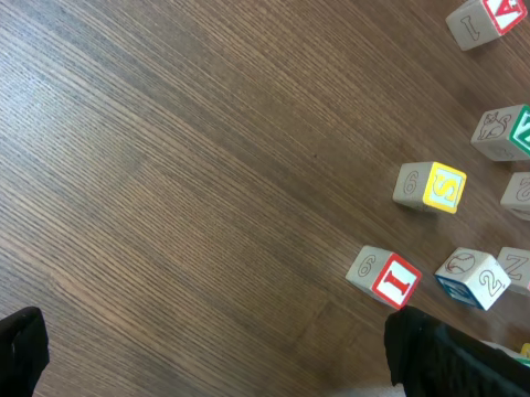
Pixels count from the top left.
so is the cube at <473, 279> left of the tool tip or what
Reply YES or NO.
NO

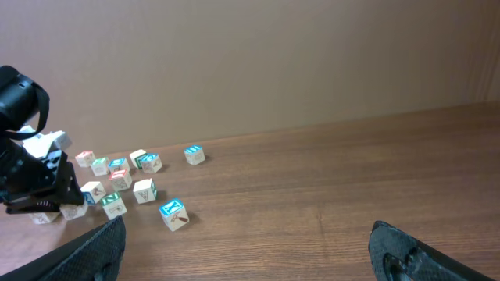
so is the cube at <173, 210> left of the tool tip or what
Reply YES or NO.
YES

